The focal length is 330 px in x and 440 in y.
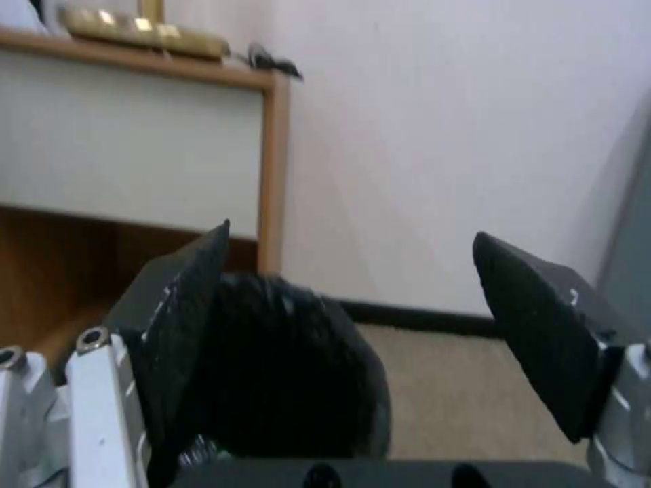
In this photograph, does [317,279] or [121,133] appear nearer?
[121,133]

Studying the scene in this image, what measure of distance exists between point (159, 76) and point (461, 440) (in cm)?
66.1

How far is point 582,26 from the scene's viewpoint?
706 millimetres

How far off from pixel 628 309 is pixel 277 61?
2.973 feet

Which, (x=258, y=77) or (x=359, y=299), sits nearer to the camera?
(x=258, y=77)

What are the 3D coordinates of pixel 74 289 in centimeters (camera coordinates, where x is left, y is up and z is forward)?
(46.6, -6.4, 61.6)

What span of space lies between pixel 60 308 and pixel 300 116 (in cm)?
53.2

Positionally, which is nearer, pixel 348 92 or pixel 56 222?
pixel 56 222

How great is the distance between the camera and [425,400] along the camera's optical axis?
0.688 m

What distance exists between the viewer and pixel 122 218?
17.08 inches

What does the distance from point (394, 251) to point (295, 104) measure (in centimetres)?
35.3

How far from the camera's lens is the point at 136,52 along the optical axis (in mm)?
418

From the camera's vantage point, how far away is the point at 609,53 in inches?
28.37

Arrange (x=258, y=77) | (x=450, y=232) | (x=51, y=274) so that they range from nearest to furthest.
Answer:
1. (x=258, y=77)
2. (x=51, y=274)
3. (x=450, y=232)

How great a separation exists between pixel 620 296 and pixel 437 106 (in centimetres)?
56.7

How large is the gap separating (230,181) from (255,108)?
0.078 m

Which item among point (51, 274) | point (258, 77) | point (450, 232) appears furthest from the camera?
point (450, 232)

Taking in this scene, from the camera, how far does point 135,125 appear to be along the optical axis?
40.1 centimetres

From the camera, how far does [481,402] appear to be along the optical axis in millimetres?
709

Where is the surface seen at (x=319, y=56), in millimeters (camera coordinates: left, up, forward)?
(12, 298, 707)

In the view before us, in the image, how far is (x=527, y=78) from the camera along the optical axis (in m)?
0.732

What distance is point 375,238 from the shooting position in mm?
812

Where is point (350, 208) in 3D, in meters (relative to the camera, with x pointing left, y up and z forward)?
(-0.063, 0.062, 0.790)
